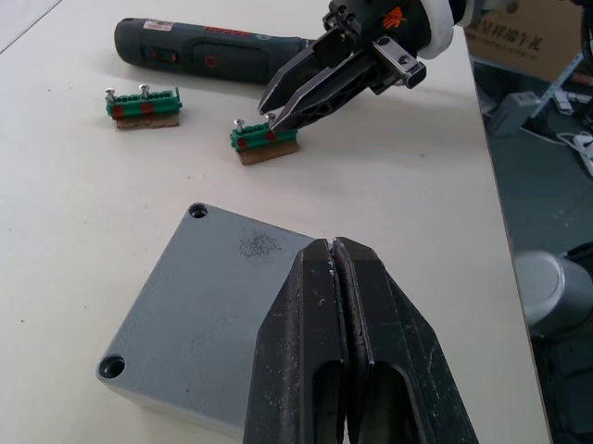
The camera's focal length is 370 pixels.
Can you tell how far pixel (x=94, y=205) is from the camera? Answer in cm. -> It's about 21.0 cm away.
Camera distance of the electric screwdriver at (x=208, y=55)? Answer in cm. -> About 26.6 cm.
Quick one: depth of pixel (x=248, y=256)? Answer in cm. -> Estimated at 14.6 cm.
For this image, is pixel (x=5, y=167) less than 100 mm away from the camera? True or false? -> false
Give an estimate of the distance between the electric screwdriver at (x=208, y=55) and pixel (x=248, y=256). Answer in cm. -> The distance is about 18.7 cm.
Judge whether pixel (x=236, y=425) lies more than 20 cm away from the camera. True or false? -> false
